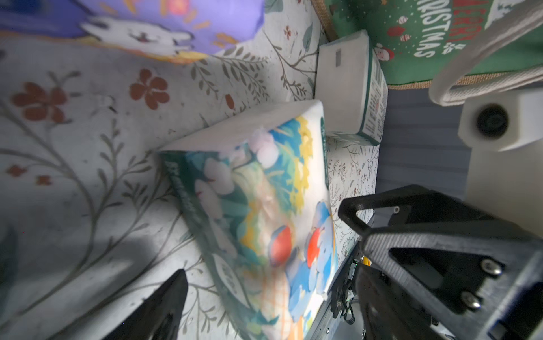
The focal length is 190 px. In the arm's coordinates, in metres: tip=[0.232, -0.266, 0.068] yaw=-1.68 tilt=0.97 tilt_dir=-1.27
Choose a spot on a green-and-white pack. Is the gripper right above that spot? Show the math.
Green-and-white pack: pixel (344, 88)
Spot straight below the gripper: (271, 278)
Offset right in the picture ≈ 0.136 m
Offset up in the picture ≈ 0.114 m
Picture right, in the arm's axes = (cos(yaw), sin(yaw)) = (cos(-1.68), sin(-1.68)) = (-0.109, -0.994)
Picture up, in the arm's axes = (-sin(yaw), cos(yaw)) = (0.994, -0.109)
Move = offset right · picture right + offset up · picture up = 0.136 · (-0.109, -0.994) + 0.114 · (0.994, -0.109) = (0.098, -0.148) m
Goal = tip + move = (0.232, -0.266) + (0.098, -0.148) = (0.330, -0.414) m
Length of the move = √(0.098² + (-0.148)²) = 0.178 m
Lined up (within 0.02 m)? 0.178 ≥ 0.02, so no
